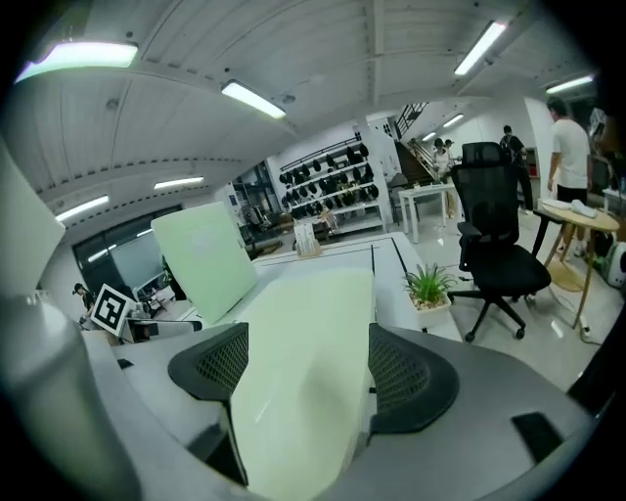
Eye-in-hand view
(1) What is the depth value of the spot at (188, 155)?
Solution: 2.18m.
(2) Report the depth value at the spot at (371, 247).
Solution: 0.50m.
(3) Which one is deeper in the image, the spot at (283, 245) or the spot at (400, 240)?
Solution: The spot at (283, 245).
(4) Estimate the distance between the camera and the spot at (329, 225).
Solution: 2.55m.
(5) Is the spot at (211, 286) nearer the camera than the spot at (287, 124), or is it the reverse?
Solution: The spot at (211, 286).
